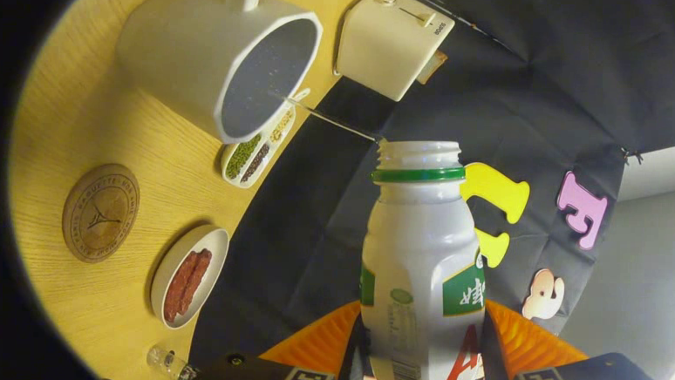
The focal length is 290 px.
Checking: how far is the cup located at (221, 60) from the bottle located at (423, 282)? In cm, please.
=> ~11.7 cm.
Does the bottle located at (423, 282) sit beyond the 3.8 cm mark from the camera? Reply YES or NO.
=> YES.
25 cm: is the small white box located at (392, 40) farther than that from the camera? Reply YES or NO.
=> YES.
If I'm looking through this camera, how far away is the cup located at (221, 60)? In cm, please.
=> ~8.9 cm.
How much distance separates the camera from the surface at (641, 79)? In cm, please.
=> ~40.4 cm.
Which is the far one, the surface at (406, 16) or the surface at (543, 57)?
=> The surface at (543, 57).
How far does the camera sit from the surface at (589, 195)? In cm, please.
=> ~70.3 cm.
